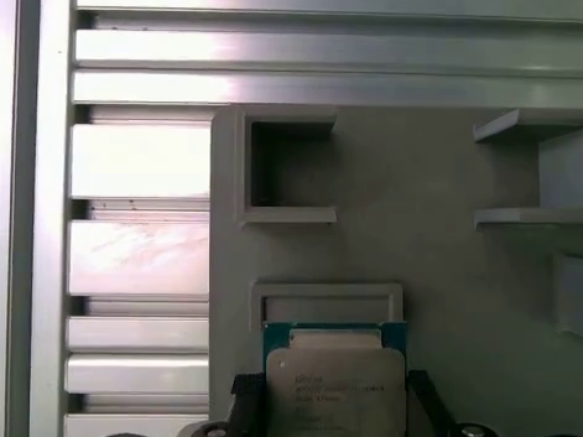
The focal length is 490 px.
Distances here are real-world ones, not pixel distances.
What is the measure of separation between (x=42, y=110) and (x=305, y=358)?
0.15 m

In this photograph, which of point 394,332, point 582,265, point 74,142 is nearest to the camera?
point 394,332

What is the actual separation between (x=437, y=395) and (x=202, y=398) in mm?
106

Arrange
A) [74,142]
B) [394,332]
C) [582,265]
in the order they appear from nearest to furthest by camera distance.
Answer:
[394,332] → [582,265] → [74,142]

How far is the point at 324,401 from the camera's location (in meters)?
0.15

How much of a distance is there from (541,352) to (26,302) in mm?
214

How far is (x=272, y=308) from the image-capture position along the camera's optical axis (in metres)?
0.19

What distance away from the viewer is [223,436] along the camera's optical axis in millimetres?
112

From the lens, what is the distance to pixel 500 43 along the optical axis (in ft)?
0.68

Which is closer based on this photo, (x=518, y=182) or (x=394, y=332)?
(x=394, y=332)

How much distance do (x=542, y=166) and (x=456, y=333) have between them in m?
0.08

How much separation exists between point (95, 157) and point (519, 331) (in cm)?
18.9

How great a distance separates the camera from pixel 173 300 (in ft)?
0.68

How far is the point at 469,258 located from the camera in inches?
7.86

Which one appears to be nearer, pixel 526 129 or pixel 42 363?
pixel 526 129

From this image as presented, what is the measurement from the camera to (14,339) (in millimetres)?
207

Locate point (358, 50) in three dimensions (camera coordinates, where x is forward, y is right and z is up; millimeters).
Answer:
(206, 29, 72)

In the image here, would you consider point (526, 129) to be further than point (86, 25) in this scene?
No

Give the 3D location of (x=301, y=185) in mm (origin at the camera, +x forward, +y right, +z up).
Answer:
(199, 4, 14)

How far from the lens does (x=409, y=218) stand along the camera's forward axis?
199 mm

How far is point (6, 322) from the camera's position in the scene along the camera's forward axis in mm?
206

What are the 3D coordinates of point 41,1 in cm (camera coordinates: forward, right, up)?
(20.5, -10.5, 9.1)

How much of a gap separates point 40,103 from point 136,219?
0.208ft
